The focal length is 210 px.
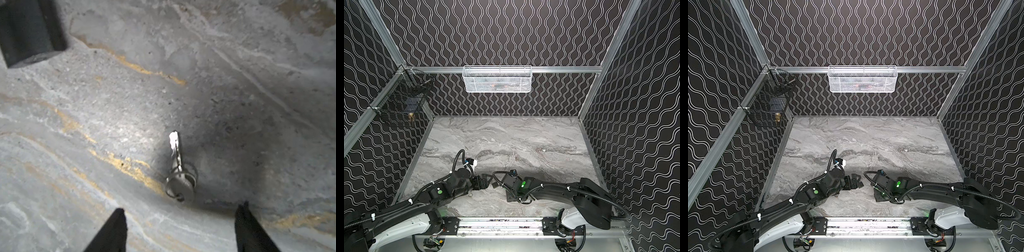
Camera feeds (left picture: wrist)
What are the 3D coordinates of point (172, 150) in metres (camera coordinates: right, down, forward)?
(0.003, 0.012, 0.118)

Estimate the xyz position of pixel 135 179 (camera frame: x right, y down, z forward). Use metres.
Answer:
(-0.018, 0.028, 0.128)

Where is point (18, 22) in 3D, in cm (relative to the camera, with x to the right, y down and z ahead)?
(-7.4, -4.9, 10.5)

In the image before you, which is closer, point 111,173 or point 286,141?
point 286,141

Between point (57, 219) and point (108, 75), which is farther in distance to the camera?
point (57, 219)

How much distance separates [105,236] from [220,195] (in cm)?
6.3

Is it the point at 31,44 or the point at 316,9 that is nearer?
the point at 316,9

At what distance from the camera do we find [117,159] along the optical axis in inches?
5.02

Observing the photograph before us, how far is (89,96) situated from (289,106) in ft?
0.343

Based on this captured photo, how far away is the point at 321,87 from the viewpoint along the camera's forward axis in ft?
0.301

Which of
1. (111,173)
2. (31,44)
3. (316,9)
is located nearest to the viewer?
(316,9)

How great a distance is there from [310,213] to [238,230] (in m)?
0.045

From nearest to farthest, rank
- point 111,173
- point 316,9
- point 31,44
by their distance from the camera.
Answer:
1. point 316,9
2. point 31,44
3. point 111,173

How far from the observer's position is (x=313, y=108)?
0.095 meters

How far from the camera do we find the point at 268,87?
0.097m

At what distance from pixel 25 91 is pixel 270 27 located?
0.139 meters

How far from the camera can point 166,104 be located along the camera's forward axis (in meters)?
0.111

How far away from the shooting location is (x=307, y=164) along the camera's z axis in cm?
10.3

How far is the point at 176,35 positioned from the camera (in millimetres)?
100

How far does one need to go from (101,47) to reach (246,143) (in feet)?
0.292

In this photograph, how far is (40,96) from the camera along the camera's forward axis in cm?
12.8

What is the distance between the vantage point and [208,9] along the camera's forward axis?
0.094 metres

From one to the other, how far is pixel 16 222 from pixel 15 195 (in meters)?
0.020
